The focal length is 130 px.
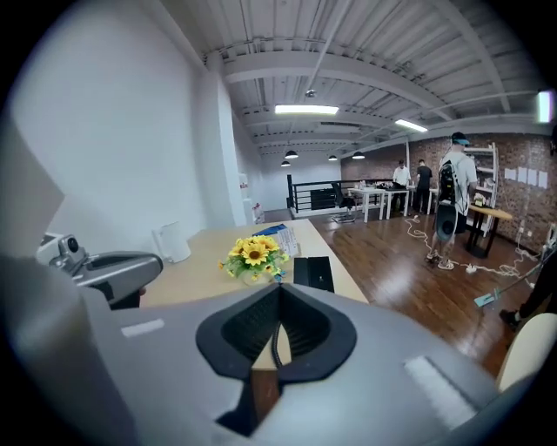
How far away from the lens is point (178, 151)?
2.741 feet

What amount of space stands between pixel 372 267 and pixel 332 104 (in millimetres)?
3647

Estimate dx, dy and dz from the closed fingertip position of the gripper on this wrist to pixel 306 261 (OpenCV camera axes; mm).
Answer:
(89, 91, 300)

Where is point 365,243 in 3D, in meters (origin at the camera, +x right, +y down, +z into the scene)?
(1.405, 0.436, 1.951)

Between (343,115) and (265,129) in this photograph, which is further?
(265,129)

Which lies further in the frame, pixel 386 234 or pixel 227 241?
pixel 386 234

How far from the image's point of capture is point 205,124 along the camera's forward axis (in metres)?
1.09

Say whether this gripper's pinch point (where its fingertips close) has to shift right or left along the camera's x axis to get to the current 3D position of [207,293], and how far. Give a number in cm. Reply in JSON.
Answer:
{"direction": "left", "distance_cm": 26.4}

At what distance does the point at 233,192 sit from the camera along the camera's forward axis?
1.48 meters

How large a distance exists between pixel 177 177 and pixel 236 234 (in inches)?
25.94

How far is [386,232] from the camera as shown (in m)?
2.17

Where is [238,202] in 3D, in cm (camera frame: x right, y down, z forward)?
(-56.1, -19.9, 166.1)

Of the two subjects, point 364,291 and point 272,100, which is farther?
point 272,100

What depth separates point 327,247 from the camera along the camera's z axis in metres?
0.64

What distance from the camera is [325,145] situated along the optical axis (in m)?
4.93

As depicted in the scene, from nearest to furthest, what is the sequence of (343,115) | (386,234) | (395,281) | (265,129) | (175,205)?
(175,205)
(395,281)
(386,234)
(343,115)
(265,129)

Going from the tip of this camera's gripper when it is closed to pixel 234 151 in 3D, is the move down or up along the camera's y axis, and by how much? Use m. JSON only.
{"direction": "up", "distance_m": 0.970}

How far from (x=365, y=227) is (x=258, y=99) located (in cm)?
361.3

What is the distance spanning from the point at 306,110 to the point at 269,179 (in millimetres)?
3617

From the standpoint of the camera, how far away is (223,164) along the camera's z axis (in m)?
1.24

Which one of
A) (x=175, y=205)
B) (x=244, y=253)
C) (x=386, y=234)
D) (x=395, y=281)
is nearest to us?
(x=244, y=253)

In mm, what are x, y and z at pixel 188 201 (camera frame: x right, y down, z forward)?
(-797, -136, 973)

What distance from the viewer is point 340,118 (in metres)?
2.89

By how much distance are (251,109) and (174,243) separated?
337.5 cm

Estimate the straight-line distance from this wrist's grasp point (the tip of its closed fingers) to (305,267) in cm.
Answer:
31.3

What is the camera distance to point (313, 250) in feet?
2.06

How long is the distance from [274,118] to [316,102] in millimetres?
1115
